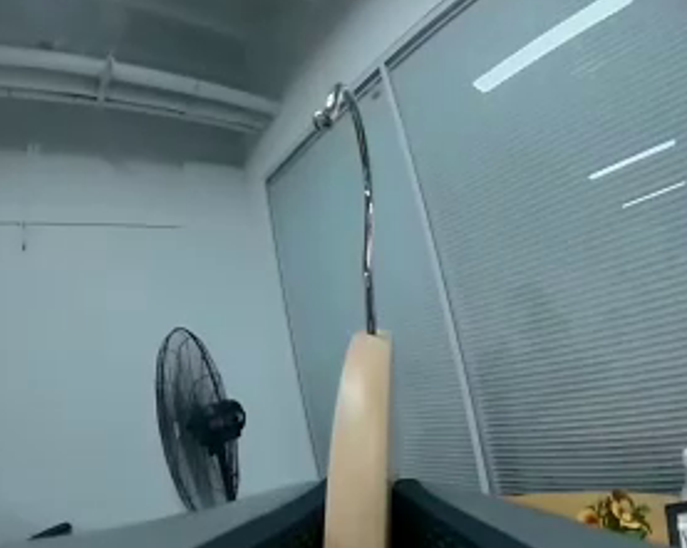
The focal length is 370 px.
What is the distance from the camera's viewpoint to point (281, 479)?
191.9 cm

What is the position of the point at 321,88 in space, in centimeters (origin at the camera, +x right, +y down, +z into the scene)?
(-12.2, -93.2, 180.0)

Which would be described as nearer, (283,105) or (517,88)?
(517,88)

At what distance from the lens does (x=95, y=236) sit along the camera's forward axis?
182.4 centimetres

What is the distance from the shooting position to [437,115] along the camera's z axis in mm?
1273

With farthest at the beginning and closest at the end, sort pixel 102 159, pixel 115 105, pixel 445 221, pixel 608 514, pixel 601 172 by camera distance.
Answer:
pixel 102 159
pixel 115 105
pixel 445 221
pixel 601 172
pixel 608 514

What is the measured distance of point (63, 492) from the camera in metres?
1.354

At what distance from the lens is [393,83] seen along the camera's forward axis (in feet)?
4.726

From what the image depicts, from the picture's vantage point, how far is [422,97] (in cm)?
132.5

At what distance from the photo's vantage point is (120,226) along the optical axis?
6.289 feet

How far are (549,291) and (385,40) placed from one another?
1.214 meters

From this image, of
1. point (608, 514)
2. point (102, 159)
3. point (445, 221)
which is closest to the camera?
point (608, 514)

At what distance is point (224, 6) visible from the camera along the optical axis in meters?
2.031

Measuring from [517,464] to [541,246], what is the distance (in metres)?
0.692

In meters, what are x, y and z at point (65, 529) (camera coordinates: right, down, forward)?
(-1.274, 1.103, 1.273)

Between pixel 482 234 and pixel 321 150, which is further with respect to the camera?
pixel 321 150

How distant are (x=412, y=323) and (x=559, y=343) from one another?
1.793ft

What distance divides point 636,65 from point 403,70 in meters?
0.866

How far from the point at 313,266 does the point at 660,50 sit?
159.4cm

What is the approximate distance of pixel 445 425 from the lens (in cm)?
124.2

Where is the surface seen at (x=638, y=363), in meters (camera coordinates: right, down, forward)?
(0.748, 0.219, 0.771)

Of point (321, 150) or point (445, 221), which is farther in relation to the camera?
point (321, 150)

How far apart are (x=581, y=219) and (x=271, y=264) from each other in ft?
5.419
